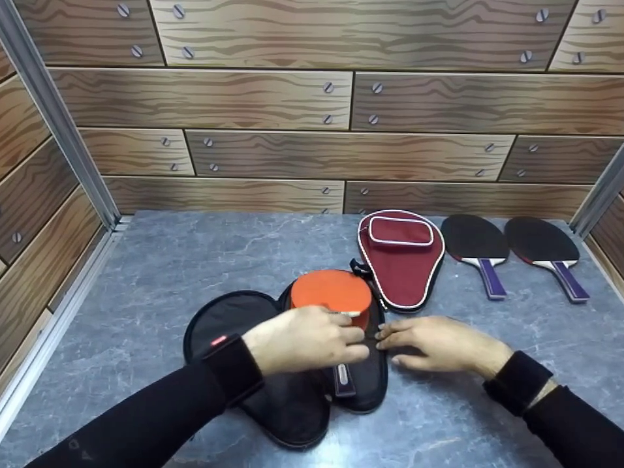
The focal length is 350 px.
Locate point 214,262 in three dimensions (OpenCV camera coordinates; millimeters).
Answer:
(-218, 63, 797)

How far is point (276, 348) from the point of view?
44.3 cm

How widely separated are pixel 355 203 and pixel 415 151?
19.1 centimetres

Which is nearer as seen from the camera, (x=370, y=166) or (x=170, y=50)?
(x=170, y=50)

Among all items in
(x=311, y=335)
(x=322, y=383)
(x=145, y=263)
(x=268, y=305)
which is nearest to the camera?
(x=311, y=335)

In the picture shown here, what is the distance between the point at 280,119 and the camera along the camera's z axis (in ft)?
2.401

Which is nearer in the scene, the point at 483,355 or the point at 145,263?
the point at 483,355

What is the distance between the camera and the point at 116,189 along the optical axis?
87.6 cm

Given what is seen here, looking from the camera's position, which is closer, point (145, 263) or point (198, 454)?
point (198, 454)

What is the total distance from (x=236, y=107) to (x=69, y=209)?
0.445m

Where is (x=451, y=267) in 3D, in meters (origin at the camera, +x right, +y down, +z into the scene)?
(0.308, 0.074, 0.782)

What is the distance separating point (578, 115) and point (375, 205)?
1.470ft

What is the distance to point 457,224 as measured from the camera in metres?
0.871

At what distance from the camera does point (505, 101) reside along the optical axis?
68.9cm

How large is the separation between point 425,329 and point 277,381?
251 mm

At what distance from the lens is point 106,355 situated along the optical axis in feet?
2.120

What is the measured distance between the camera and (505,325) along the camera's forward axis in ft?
2.247

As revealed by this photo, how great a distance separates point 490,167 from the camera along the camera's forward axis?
2.600ft

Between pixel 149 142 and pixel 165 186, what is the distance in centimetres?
12.3

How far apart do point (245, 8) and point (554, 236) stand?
2.716 feet

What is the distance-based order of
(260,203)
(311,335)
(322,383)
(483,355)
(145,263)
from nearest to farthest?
1. (311,335)
2. (483,355)
3. (322,383)
4. (145,263)
5. (260,203)

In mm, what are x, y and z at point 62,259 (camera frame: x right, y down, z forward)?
(-544, 55, 781)

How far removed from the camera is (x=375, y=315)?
68.8cm
